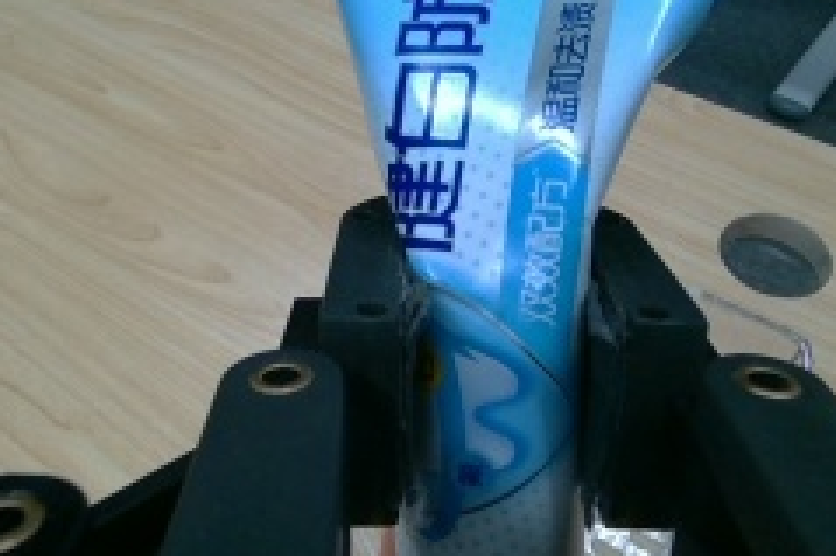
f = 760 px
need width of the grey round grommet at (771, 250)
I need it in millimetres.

51 mm.

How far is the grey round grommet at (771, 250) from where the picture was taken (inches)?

13.9 in.

